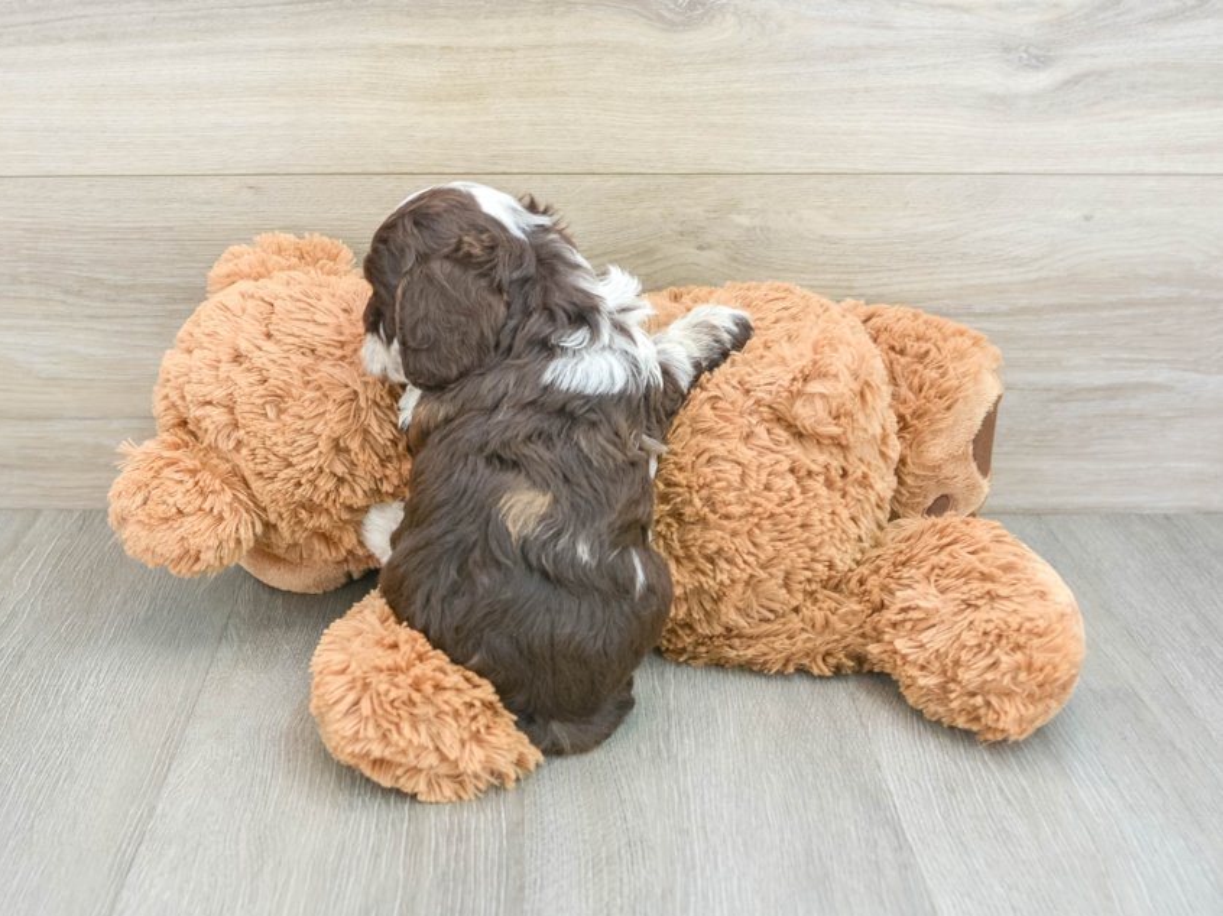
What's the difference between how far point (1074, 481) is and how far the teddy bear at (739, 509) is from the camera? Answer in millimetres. 177
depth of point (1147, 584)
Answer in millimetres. 825
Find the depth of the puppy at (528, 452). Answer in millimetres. 645
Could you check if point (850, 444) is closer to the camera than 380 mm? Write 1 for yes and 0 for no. 0
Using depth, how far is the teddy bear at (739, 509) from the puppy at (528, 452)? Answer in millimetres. 121
